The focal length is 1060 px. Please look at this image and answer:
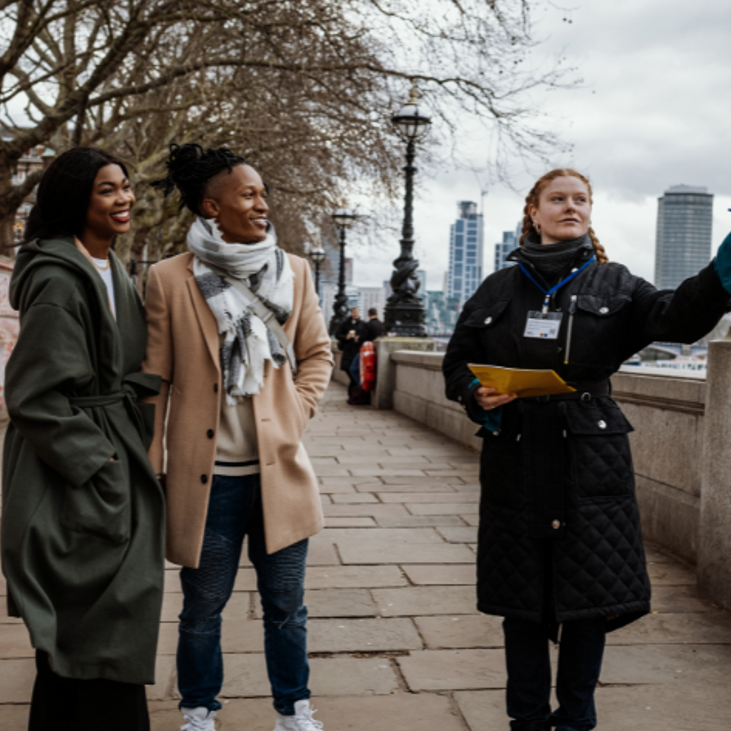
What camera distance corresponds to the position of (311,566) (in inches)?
230

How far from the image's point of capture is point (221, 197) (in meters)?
3.06

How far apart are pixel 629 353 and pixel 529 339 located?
328 mm

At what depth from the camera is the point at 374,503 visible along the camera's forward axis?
316 inches

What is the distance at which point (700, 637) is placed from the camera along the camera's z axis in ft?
14.7

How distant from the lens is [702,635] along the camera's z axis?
4.50m

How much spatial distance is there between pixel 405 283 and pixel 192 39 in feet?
17.7

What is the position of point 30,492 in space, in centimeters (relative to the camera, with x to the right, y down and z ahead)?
(-85, 32, 267)

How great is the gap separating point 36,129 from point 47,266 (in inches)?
642

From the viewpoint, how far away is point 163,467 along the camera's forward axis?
3066mm

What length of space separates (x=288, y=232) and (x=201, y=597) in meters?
35.6

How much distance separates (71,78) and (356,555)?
1700cm

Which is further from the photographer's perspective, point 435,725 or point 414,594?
point 414,594

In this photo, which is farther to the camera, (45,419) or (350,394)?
(350,394)

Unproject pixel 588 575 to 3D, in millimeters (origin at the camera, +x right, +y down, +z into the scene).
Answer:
(632, 597, 2979)

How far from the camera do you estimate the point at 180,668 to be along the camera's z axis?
315 cm

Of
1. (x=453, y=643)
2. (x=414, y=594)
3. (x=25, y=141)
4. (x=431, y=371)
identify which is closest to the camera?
(x=453, y=643)

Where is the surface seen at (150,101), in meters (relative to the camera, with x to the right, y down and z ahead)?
(-5.05, -6.21, 25.08)

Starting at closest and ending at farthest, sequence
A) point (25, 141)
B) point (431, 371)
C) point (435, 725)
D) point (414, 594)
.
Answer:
1. point (435, 725)
2. point (414, 594)
3. point (431, 371)
4. point (25, 141)

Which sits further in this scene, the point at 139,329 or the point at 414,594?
the point at 414,594

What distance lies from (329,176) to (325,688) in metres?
23.0

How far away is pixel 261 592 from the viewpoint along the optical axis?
321cm

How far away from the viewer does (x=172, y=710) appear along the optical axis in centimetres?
363
